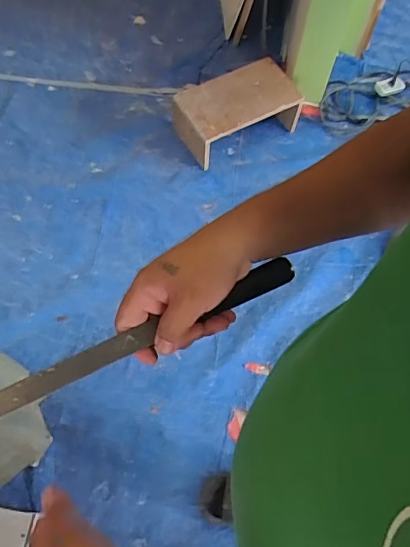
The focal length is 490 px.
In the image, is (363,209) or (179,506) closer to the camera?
(363,209)

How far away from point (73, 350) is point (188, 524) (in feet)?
1.73

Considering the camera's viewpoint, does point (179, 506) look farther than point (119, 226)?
No

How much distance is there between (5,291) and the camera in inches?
56.61

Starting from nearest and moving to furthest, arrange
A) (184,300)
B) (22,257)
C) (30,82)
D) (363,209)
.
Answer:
(184,300), (363,209), (22,257), (30,82)

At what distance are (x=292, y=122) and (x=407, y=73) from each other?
18.57 inches

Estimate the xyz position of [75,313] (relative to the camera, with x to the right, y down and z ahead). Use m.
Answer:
(-0.374, 0.113, 1.423)

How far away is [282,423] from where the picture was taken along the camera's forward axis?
0.34 m

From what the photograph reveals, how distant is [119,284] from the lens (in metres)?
1.47

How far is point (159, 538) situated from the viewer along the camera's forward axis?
3.993 ft

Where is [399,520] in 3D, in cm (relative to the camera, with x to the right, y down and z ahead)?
(8.7, 11.0, 23.3)

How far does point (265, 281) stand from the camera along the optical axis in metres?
0.45

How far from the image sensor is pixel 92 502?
123.8 centimetres

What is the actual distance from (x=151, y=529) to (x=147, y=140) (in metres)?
1.16

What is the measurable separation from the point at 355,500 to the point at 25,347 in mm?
1260

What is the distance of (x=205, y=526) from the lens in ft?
4.05

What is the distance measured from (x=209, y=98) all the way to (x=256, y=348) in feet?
2.58

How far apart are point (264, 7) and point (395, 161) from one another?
1.58m

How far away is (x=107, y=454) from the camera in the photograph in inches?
50.25

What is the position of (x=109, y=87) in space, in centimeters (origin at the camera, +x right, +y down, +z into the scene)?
(-34.7, -67.6, 171.9)

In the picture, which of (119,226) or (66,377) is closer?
(66,377)

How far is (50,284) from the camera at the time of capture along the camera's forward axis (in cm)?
144.7

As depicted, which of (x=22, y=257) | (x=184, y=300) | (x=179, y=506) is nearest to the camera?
(x=184, y=300)
